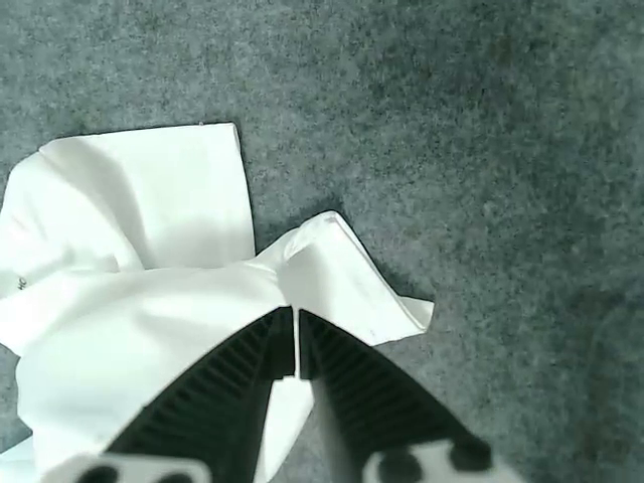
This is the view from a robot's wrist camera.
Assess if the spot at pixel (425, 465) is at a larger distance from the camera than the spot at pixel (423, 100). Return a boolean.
False
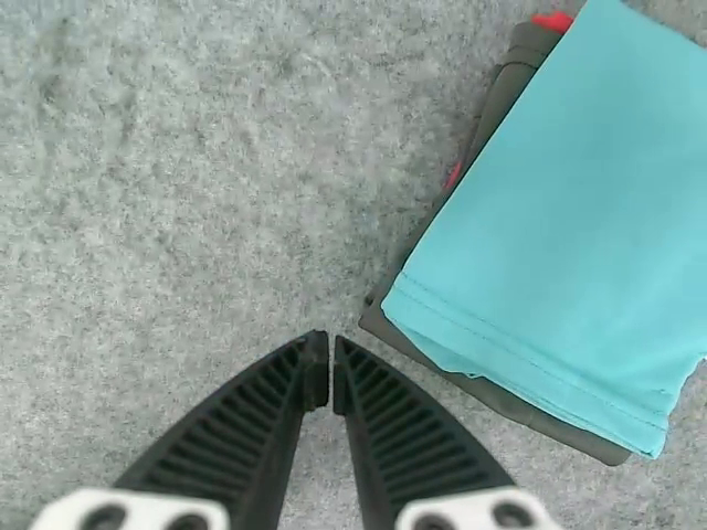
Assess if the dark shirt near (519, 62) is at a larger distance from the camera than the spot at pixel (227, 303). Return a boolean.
False
